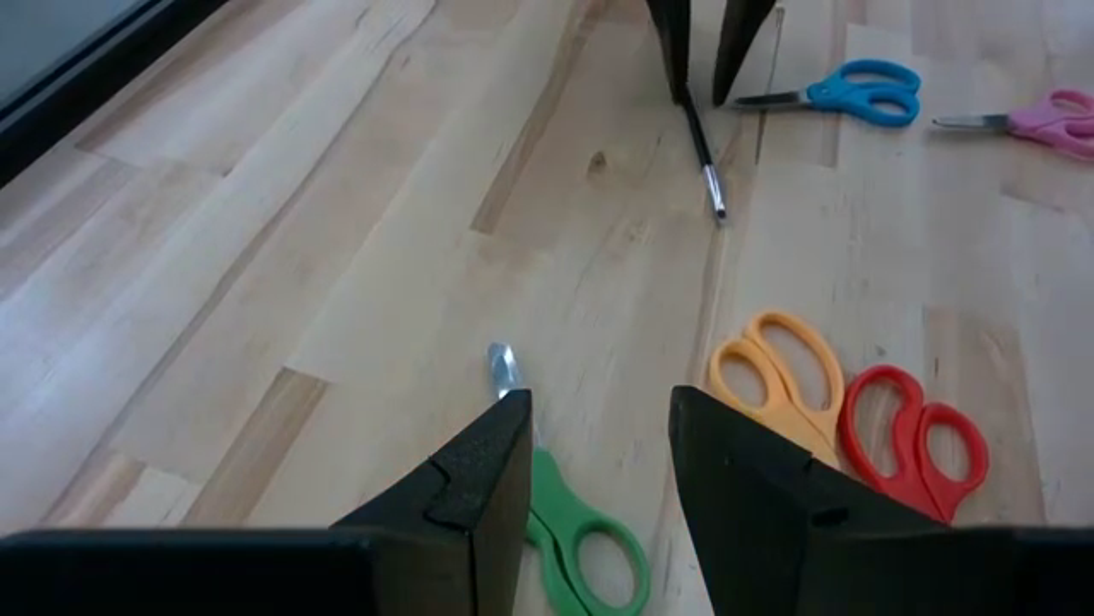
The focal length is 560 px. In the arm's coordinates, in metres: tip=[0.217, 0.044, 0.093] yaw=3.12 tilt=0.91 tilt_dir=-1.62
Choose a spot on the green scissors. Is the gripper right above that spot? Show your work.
Green scissors: at (573, 539)
Where the gripper would land: (570, 523)
Offset right in the image ≈ 0.001 m
Offset up in the image ≈ -0.006 m
Image right, in the arm's axes = (cos(yaw), sin(yaw)) = (cos(3.12), sin(3.12)) = (-1.000, 0.022)
Image up, in the arm's axes = (-sin(yaw), cos(yaw)) = (-0.022, -1.000)
Move = offset right × image right + offset up × image up = 0.001 × (-1.000, 0.022) + (-0.006) × (-0.022, -1.000) = (-0.001, 0.006) m
Target = tip + move = (0.217, 0.044) + (-0.001, 0.006) = (0.216, 0.050) m
Distance to move = √((-0.001)² + 0.006²) = 0.006 m
Lined up (within 0.02 m)? 0.006 < 0.02, so yes
